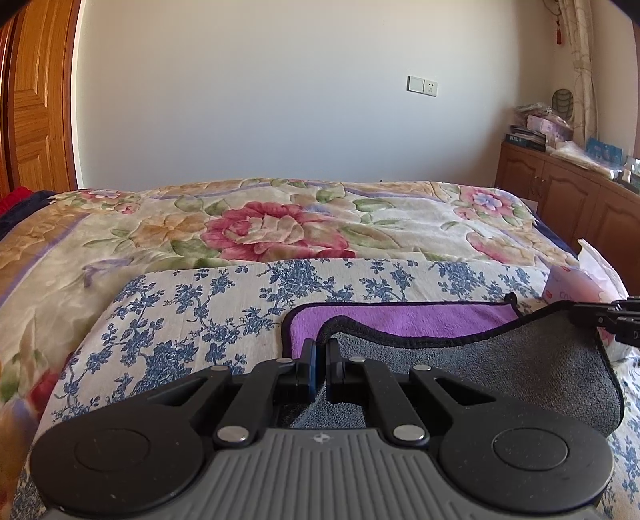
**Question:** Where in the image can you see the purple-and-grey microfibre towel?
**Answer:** x=499, y=361

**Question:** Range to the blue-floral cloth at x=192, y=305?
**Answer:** In camera coordinates, the blue-floral cloth at x=192, y=305 has a depth of 29.5 cm.

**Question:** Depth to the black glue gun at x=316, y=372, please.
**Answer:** I can't spot any black glue gun.

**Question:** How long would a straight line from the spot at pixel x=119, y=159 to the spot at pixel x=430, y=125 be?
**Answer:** Measured point to point, the spot at pixel x=119, y=159 and the spot at pixel x=430, y=125 are 166.2 cm apart.

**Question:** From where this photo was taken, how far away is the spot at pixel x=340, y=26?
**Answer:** The estimated depth of the spot at pixel x=340, y=26 from the camera is 104.1 cm.

